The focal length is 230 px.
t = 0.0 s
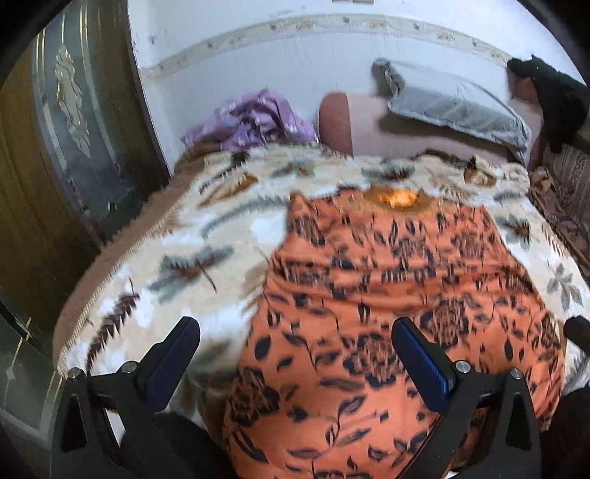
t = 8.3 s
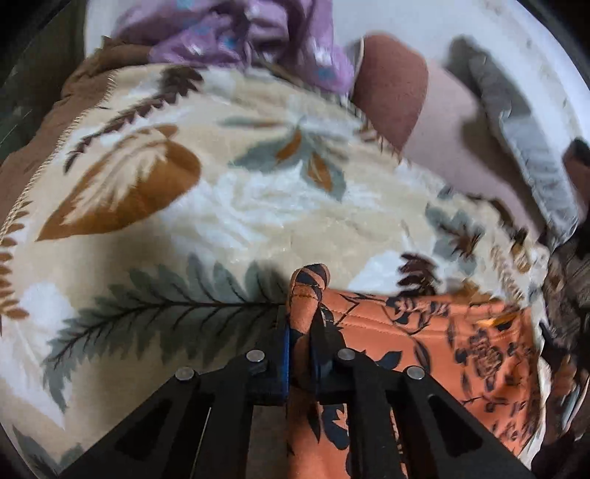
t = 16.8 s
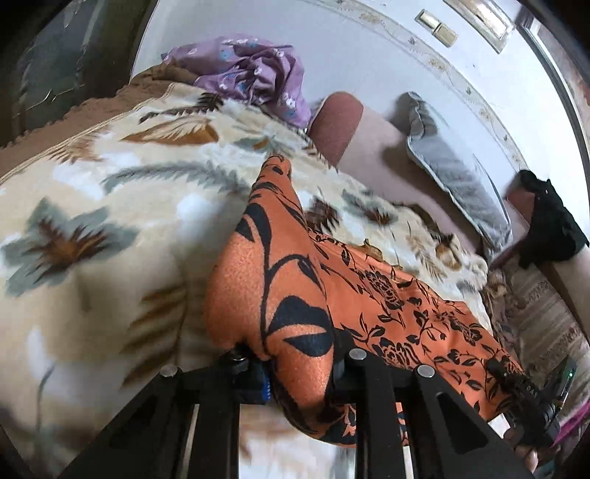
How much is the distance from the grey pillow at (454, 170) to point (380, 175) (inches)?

8.7 inches.

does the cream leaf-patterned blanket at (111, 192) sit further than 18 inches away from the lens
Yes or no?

No.

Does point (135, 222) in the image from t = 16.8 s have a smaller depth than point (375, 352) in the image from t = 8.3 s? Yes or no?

No.

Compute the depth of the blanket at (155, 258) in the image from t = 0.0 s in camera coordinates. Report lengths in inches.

15.7 inches.

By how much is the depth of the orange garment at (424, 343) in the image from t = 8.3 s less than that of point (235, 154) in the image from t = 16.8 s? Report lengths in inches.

8.0 inches.

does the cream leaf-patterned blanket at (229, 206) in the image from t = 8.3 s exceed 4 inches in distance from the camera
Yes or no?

Yes.

